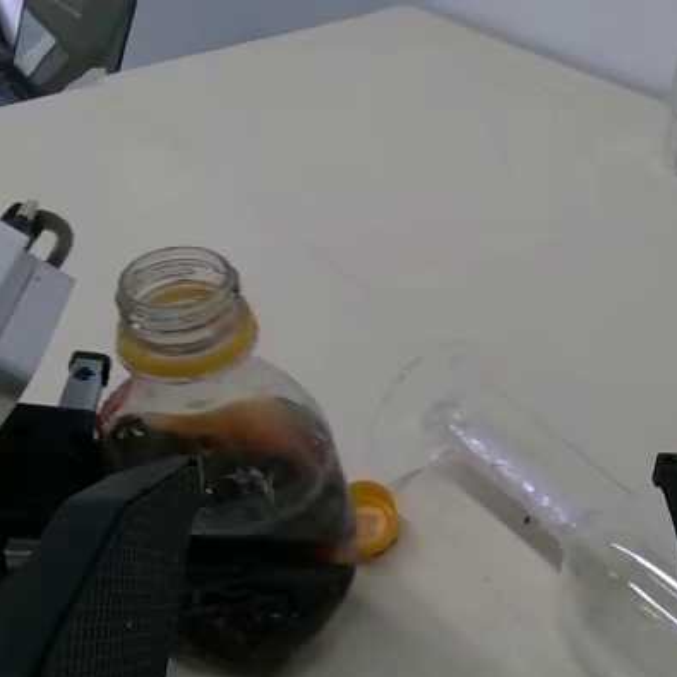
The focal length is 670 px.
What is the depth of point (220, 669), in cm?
23.9
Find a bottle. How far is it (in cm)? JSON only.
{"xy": [239, 616], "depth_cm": 20.9}
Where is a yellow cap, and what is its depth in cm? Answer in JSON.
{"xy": [376, 509], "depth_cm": 27.6}
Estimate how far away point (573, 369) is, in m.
0.355
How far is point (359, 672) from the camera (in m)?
0.239
